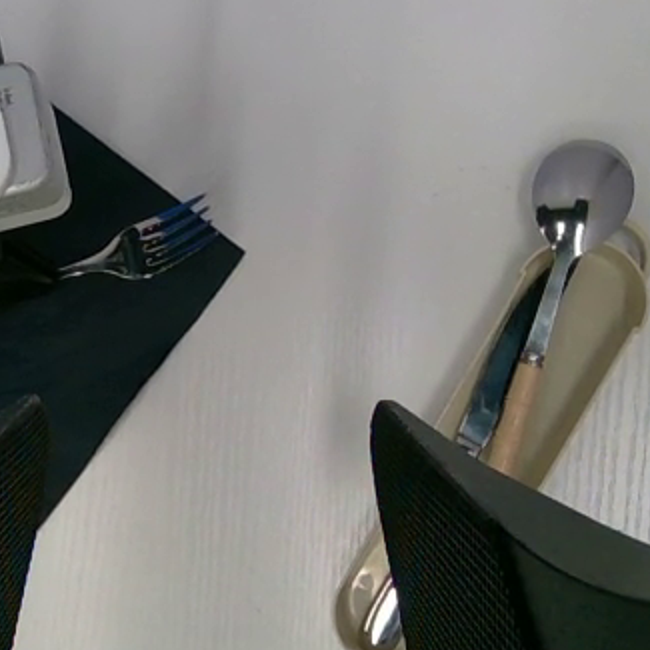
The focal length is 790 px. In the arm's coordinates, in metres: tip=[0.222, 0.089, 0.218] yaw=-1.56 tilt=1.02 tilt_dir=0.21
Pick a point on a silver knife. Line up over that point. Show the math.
Silver knife: pixel (383, 625)
Going straight down, the gripper lands at: (359, 409)
Offset right in the picture ≈ 0.009 m
Offset up in the picture ≈ -0.091 m
Picture right, in the arm's axes = (cos(yaw), sin(yaw)) = (cos(-1.56), sin(-1.56)) = (0.011, -1.000)
Picture up, in the arm's axes = (-sin(yaw), cos(yaw)) = (1.000, 0.011)
Move = offset right * picture right + offset up * picture up = 0.009 * (0.011, -1.000) + (-0.091) * (1.000, 0.011) = (-0.091, -0.010) m
Target = tip + move = (0.222, 0.089) + (-0.091, -0.010) = (0.131, 0.079) m
Distance to move = sqrt((-0.091)^2 + (-0.010)^2) = 0.092 m
Already lined up (within 0.02 m)? 0.092 >= 0.02, so no
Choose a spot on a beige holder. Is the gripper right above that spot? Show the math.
Beige holder: pixel (605, 305)
Going straight down, the gripper lands at: (359, 409)
Offset right in the picture ≈ 0.100 m
Offset up in the picture ≈ 0.042 m
Picture right, in the arm's axes = (cos(yaw), sin(yaw)) = (cos(-1.56), sin(-1.56)) = (0.011, -1.000)
Picture up, in the arm's axes = (-sin(yaw), cos(yaw)) = (1.000, 0.011)
Move = offset right * picture right + offset up * picture up = 0.100 * (0.011, -1.000) + 0.042 * (1.000, 0.011) = (0.043, -0.100) m
Target = tip + move = (0.222, 0.089) + (0.043, -0.100) = (0.265, -0.011) m
Distance to move = sqrt(0.043^2 + (-0.100)^2) = 0.109 m
Lined up (within 0.02 m)? 0.109 >= 0.02, so no
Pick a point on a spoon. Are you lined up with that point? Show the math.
Spoon: pixel (583, 191)
Going straight down, the gripper lands at: (359, 409)
Offset right in the picture ≈ 0.094 m
Offset up in the picture ≈ 0.088 m
Picture right, in the arm's axes = (cos(yaw), sin(yaw)) = (cos(-1.56), sin(-1.56)) = (0.011, -1.000)
Picture up, in the arm's axes = (-sin(yaw), cos(yaw)) = (1.000, 0.011)
Move = offset right * picture right + offset up * picture up = 0.094 * (0.011, -1.000) + 0.088 * (1.000, 0.011) = (0.089, -0.093) m
Target = tip + move = (0.222, 0.089) + (0.089, -0.093) = (0.311, -0.004) m
Distance to move = sqrt(0.089^2 + (-0.093)^2) = 0.129 m
Lined up (within 0.02 m)? 0.129 >= 0.02, so no
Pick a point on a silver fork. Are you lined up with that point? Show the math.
Silver fork: pixel (157, 245)
Going straight down, the gripper lands at: (359, 409)
Offset right in the picture ≈ -0.094 m
Offset up in the picture ≈ 0.078 m
Picture right, in the arm's axes = (cos(yaw), sin(yaw)) = (cos(-1.56), sin(-1.56)) = (0.011, -1.000)
Picture up, in the arm's axes = (-sin(yaw), cos(yaw)) = (1.000, 0.011)
Move = offset right * picture right + offset up * picture up = -0.094 * (0.011, -1.000) + 0.078 * (1.000, 0.011) = (0.077, 0.095) m
Target = tip + move = (0.222, 0.089) + (0.077, 0.095) = (0.299, 0.184) m
Distance to move = sqrt(0.077^2 + 0.095^2) = 0.122 m
Lined up (within 0.02 m)? 0.122 >= 0.02, so no
